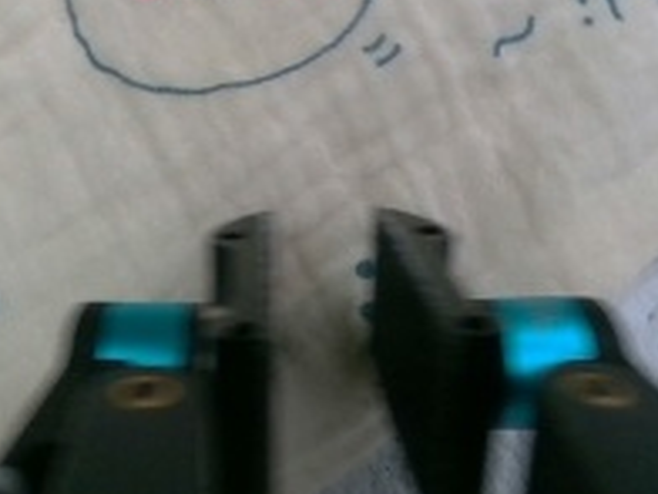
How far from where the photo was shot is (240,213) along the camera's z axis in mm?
106

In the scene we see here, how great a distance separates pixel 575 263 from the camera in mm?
102

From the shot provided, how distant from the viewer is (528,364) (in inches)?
2.92

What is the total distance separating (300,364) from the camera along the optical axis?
3.79 inches

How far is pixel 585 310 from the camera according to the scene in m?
0.080

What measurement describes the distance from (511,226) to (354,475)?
0.132 ft

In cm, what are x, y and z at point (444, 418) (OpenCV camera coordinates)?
(1.1, 1.7, 7.4)

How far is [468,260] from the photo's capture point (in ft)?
0.335

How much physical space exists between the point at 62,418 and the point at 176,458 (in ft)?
0.051

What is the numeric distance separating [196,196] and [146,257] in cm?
1.2

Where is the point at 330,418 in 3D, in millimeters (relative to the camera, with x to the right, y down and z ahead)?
(0, 22, 94)

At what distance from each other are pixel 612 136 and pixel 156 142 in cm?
6.8

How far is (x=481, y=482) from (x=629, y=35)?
2.88 inches

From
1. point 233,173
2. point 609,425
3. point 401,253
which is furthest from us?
point 233,173

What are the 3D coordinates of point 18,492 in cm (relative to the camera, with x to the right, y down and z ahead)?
(-2.6, 2.1, 5.9)

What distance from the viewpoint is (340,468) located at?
0.316 ft

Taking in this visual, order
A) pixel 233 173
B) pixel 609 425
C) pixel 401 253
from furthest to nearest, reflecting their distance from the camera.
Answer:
pixel 233 173, pixel 401 253, pixel 609 425

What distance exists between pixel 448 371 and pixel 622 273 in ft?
0.136

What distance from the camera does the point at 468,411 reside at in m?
0.074

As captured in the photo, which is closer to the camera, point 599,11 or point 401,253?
point 401,253

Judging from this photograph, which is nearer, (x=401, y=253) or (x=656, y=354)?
(x=401, y=253)

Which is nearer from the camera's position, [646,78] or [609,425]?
[609,425]

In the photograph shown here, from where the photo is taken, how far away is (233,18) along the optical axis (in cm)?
12.4
